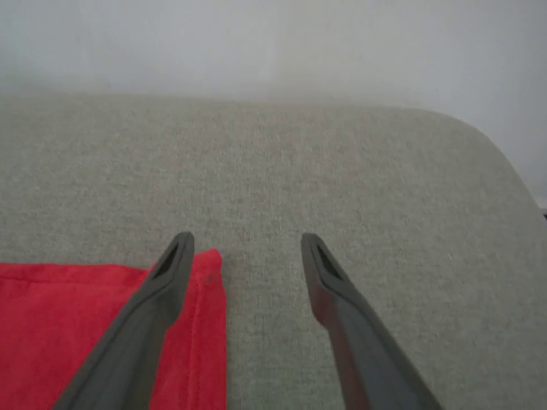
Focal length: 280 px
Q1. i need the depth for the spot at (130, 122)
A1. The range from the camera to the spot at (130, 122) is 23.1 centimeters.

Q2. In this image, which is closer: the spot at (372, 118) or the spot at (340, 204)?
A2. Between the spot at (372, 118) and the spot at (340, 204), the one more in the foreground is the spot at (340, 204).

Q3. How much further from the camera does the spot at (344, 38) appear to be than the spot at (225, 302)?
A3. Measured from the camera, the spot at (344, 38) sits behind the spot at (225, 302) by 17.4 centimeters.

Q4. What's the distance to the spot at (471, 56) from the camera position?
A4. The distance between the lens and the spot at (471, 56) is 34.8 centimeters.

Q5. What depth does the camera see the spot at (52, 346) at?
A5. Relative to the camera, the spot at (52, 346) sits at a depth of 12.3 centimeters.

Q6. Work out how far the spot at (471, 56) is from the spot at (225, 302).
A6. The estimated distance from the spot at (225, 302) to the spot at (471, 56) is 40.3 centimeters.

